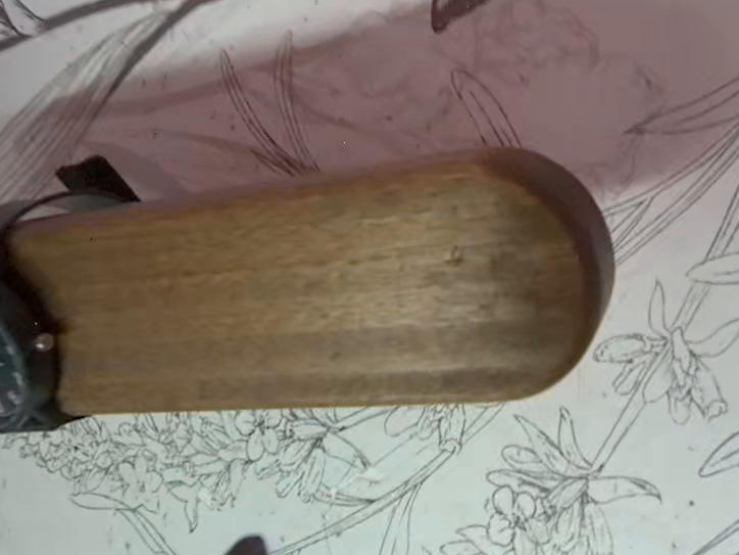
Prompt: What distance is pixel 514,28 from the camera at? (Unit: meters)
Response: 0.217 m

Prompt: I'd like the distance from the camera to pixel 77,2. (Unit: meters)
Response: 0.320 m

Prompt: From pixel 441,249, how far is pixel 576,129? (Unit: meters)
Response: 0.092 m

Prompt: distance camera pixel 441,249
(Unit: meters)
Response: 0.141 m

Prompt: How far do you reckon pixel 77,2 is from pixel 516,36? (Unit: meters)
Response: 0.203 m

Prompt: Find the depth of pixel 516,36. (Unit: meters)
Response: 0.216 m

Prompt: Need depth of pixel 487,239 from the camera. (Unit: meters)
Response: 0.135 m

